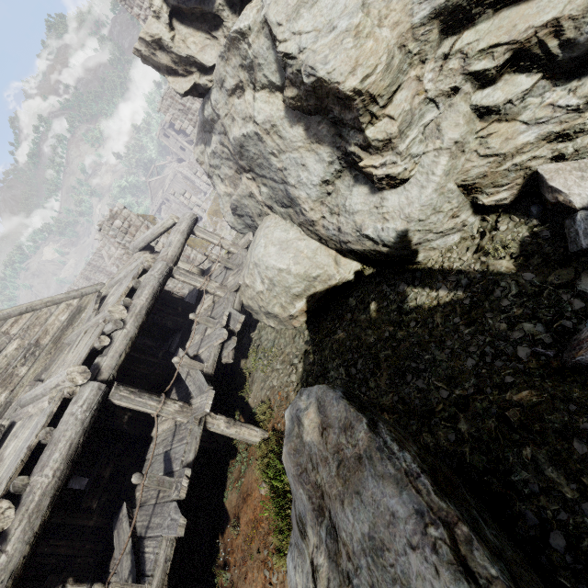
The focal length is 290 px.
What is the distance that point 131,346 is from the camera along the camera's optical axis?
23.4ft

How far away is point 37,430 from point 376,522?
6129 millimetres

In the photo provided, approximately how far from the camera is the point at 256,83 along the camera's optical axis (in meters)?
6.41

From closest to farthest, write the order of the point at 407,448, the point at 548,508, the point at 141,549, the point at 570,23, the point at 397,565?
the point at 397,565 < the point at 407,448 < the point at 548,508 < the point at 570,23 < the point at 141,549

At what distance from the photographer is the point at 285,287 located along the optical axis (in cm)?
815

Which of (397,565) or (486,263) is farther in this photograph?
(486,263)

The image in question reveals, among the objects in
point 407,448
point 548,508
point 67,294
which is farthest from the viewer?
point 67,294

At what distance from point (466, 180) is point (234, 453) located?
8822mm

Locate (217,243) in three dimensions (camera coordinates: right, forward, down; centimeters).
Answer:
(-294, 1127, -192)

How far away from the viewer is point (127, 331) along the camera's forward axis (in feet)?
23.5

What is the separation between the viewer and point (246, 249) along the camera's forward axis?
11711 millimetres

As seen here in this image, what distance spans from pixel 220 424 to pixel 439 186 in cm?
693

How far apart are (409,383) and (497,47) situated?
16.8ft

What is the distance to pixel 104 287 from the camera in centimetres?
974

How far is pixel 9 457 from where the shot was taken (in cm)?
527

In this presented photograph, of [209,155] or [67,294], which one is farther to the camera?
[209,155]

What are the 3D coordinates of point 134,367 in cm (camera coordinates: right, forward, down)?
(-488, 899, 226)

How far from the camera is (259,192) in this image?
909 cm

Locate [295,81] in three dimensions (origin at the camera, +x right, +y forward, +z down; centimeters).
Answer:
(2, 527, -381)

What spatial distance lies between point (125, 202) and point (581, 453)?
71.8 m

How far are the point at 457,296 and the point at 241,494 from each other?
23.4 feet

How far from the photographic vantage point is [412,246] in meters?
5.84

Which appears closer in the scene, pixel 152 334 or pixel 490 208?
pixel 490 208
